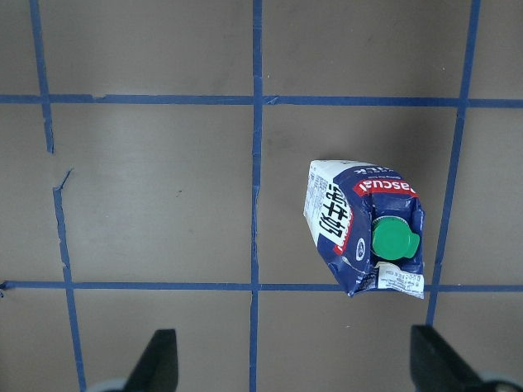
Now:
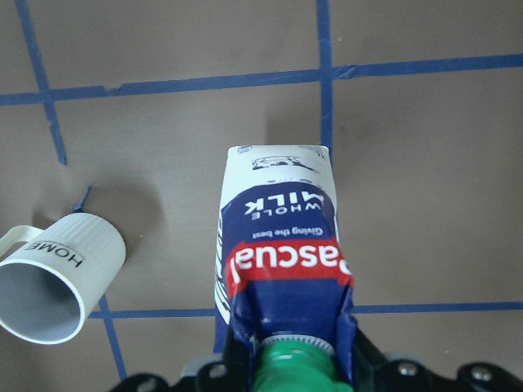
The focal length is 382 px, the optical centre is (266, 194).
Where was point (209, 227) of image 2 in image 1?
[162, 212]
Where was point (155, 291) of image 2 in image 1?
[113, 265]
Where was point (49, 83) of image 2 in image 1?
[48, 89]
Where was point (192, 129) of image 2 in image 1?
[156, 133]
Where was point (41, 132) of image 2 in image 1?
[37, 126]
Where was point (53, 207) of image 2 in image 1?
[37, 186]
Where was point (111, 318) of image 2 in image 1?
[72, 289]
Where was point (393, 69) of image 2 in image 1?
[305, 101]
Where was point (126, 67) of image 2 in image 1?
[111, 82]
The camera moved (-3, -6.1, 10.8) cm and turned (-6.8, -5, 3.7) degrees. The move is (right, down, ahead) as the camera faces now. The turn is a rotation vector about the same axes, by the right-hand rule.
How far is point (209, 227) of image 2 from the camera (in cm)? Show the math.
In image 1: (162, 212)
Lens distortion: small
With the camera's turn undone = (162, 212) rotated by (6.8, 5, -3.7) degrees = (197, 172)
Shift in y = 172 - 227 = -55 px
Pixels from centre = 172 - 194 = -22 px
Depth = (focal length * move down - pixels from centre * move ahead) / shift = (382 * (-6.1) - (-22) * 10.8) / (-55) = (-2330.2 - (-237.6)) / (-55) = -2092.6 / (-55) = 38.0 cm
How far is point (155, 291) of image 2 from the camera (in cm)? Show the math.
In image 1: (113, 265)
Lens distortion: small
With the camera's turn undone = (113, 265) rotated by (6.8, 5, -3.7) degrees = (156, 226)
Shift in y = 226 - 291 = -65 px
Pixels from centre = 226 - 194 = 32 px
Depth = (focal length * move down - pixels from centre * move ahead) / shift = (382 * (-6.1) - 32 * 10.8) / (-65) = (-2330.2 - 345.6) / (-65) = -2675.8 / (-65) = 41.2 cm
